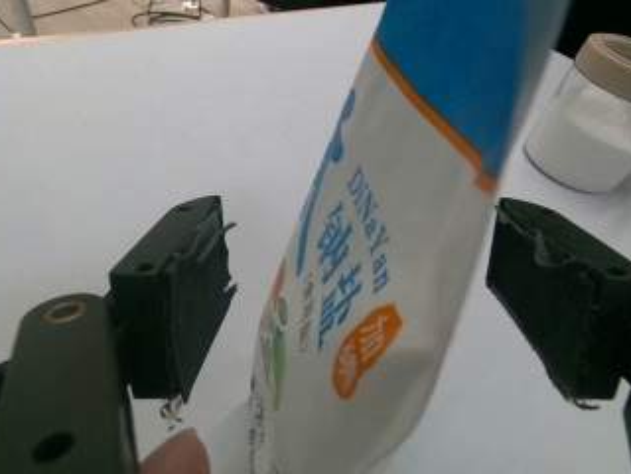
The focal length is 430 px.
Of pixel (50, 32) and pixel (180, 155), the one sitting further away is pixel (50, 32).
The 3D distance between pixel (519, 360) and pixel (340, 315) comes to 6.5 in.
The Euclidean distance from pixel (180, 155) to pixel (442, 170) measures 9.2 in.
Of pixel (290, 151) and pixel (340, 315), the one nearer the lens is pixel (340, 315).
The distance from the camera to pixel (519, 360) comes out to 8.1 in.
